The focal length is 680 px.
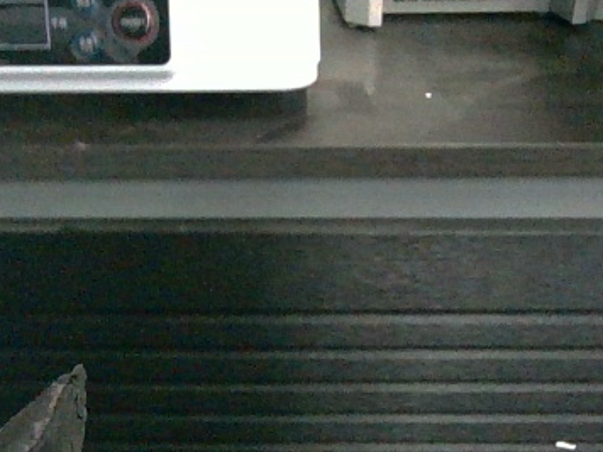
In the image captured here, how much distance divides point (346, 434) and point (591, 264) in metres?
0.155

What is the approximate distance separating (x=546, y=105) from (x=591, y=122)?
28 mm

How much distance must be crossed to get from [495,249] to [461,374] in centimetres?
7.3

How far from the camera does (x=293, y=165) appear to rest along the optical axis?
30.2cm

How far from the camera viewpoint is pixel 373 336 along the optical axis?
34.4cm

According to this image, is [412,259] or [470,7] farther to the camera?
[470,7]

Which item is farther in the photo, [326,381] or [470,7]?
[470,7]

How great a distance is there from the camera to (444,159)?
0.302 meters

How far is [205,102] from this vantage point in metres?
0.345

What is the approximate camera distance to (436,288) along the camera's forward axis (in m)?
0.332

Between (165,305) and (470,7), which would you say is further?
(470,7)

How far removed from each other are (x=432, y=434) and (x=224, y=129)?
19.9 centimetres

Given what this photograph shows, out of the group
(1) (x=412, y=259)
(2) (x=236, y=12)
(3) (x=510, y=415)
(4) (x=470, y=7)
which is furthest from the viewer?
(4) (x=470, y=7)

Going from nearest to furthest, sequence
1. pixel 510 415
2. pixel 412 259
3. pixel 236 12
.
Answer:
1. pixel 236 12
2. pixel 412 259
3. pixel 510 415

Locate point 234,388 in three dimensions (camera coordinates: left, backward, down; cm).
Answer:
(3.5, -35.8, 8.5)

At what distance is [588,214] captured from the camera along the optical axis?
1.039 ft

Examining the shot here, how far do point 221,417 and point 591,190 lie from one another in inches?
8.59

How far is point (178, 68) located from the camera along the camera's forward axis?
29.7 cm

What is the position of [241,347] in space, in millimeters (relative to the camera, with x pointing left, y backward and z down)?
(30, -346, 62)

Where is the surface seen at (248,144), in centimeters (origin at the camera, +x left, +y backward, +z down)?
(2.3, -30.1, -3.5)

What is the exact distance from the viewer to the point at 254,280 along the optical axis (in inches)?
12.91

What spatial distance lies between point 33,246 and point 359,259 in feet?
0.501

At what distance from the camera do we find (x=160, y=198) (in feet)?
1.020
